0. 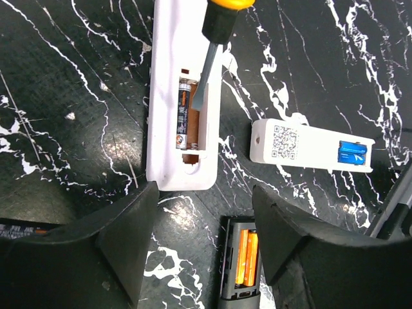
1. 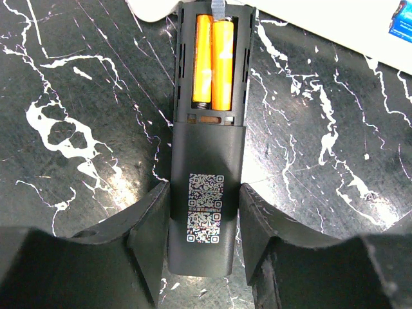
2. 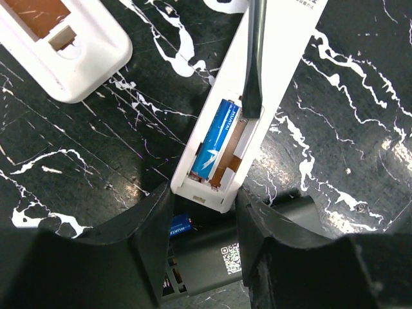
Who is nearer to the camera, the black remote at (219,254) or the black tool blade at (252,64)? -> black tool blade
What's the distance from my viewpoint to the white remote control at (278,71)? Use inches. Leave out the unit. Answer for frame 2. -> 4.9
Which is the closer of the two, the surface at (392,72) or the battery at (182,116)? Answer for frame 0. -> battery at (182,116)
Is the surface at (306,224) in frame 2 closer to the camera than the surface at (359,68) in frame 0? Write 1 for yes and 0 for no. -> 1
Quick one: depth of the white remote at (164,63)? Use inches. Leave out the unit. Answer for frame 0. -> 6.2
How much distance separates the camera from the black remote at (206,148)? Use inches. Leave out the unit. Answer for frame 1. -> 5.3
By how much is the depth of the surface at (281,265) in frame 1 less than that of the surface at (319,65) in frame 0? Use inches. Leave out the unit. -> 7.1
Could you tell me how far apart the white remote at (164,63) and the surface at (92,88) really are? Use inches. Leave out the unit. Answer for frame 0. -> 1.8
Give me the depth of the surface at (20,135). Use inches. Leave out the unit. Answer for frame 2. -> 5.4
